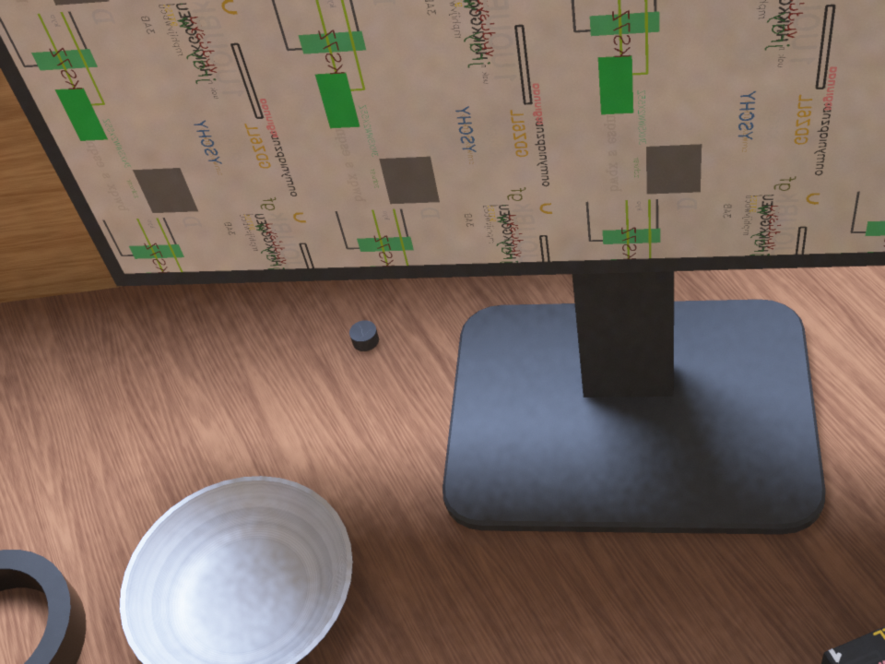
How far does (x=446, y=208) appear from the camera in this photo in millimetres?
590

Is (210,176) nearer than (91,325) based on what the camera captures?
Yes

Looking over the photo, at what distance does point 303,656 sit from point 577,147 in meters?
0.302

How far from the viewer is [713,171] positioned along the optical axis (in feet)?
1.814

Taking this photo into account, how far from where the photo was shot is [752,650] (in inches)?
23.95

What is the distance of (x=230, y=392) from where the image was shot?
2.544 ft

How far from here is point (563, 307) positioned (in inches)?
30.21

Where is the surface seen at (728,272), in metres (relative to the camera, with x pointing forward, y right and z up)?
(0.779, 0.193, 0.040)

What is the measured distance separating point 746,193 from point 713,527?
0.197m

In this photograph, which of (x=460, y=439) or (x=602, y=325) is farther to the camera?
(x=460, y=439)

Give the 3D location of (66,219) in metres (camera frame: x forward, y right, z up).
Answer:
(0.803, -0.261, 0.078)

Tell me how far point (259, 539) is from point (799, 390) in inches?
13.26

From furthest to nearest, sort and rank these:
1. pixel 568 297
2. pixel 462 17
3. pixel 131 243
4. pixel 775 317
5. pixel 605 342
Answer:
pixel 568 297, pixel 775 317, pixel 605 342, pixel 131 243, pixel 462 17

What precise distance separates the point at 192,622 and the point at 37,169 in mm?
320

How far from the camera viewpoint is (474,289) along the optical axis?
80.3 centimetres

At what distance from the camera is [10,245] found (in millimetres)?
821

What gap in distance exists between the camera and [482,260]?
61.7cm
